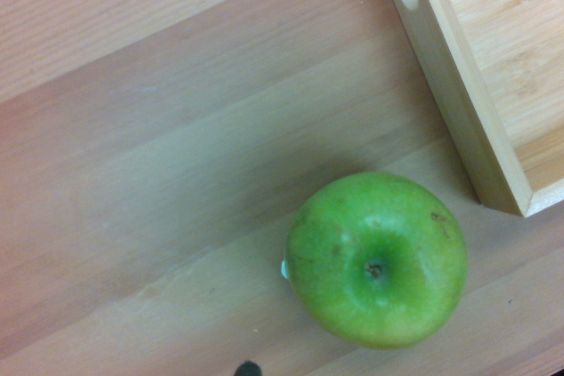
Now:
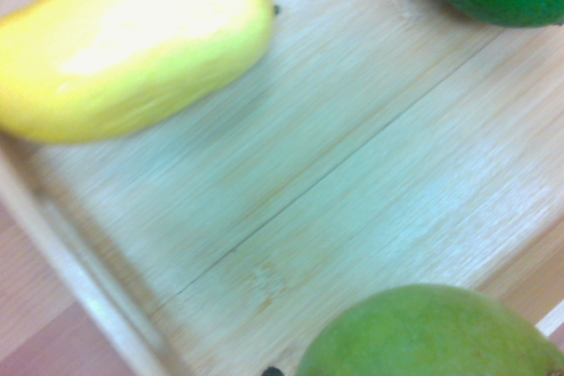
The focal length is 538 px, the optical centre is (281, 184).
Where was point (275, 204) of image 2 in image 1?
out of view
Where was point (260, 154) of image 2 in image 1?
out of view
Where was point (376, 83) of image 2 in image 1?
out of view
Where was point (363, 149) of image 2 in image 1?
out of view
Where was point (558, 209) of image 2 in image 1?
out of view
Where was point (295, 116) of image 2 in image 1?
out of view
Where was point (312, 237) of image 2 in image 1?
out of view
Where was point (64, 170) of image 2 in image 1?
out of view
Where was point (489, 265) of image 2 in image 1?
out of view
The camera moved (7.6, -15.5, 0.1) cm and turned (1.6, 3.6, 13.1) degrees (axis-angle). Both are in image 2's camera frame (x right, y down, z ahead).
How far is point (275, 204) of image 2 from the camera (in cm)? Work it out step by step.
In image 1: out of view, so can't triangulate
Depth by eye ≈ 25.8 cm
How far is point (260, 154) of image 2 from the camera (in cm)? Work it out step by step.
In image 1: out of view, so can't triangulate
Depth by eye ≈ 25.7 cm
